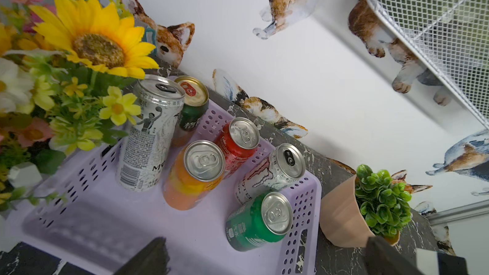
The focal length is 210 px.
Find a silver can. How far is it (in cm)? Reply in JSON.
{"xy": [160, 95], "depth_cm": 24.1}
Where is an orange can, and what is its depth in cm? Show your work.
Location: (197, 170)
Opposite edges: (176, 157), (208, 192)
Span in the image = √((208 − 176)² + (192 − 157)²) = 47 px
Actual span ≈ 5.8 cm
Distance = focal length × actual span / span in the image = 210 × 5.8 / 47 = 25.9 cm
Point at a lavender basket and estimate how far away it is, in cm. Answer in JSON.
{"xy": [94, 229], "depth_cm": 26.6}
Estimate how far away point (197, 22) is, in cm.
41.5
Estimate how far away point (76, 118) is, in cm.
17.8
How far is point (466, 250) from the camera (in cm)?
70.3
